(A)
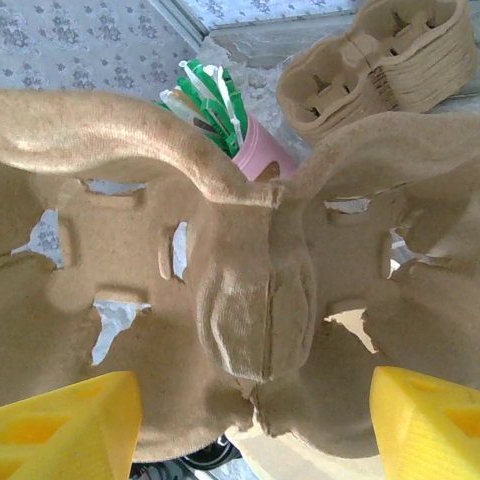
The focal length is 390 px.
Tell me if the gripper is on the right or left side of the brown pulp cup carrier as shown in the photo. left
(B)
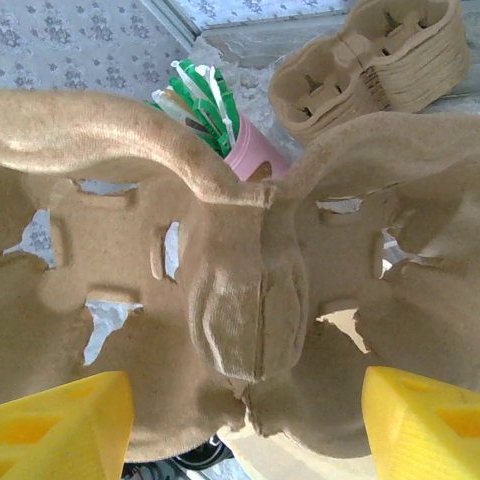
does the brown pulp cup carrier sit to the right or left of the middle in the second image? right
